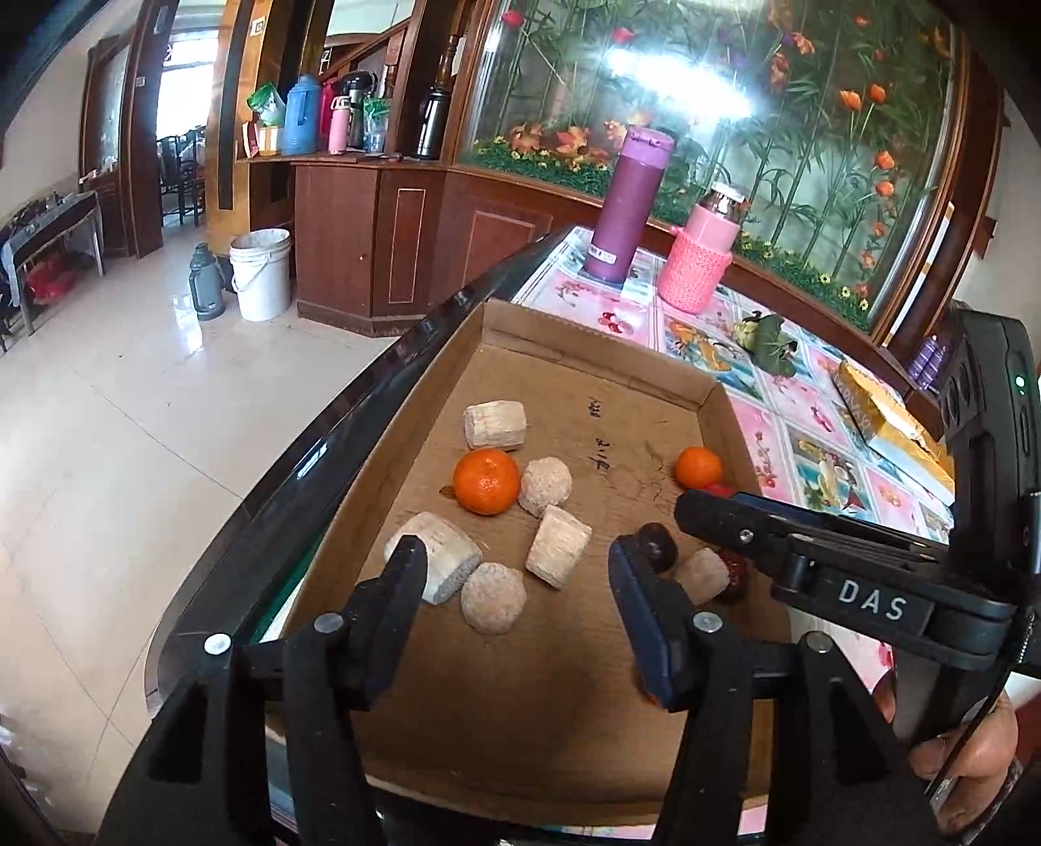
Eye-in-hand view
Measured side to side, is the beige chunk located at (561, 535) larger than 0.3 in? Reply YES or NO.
YES.

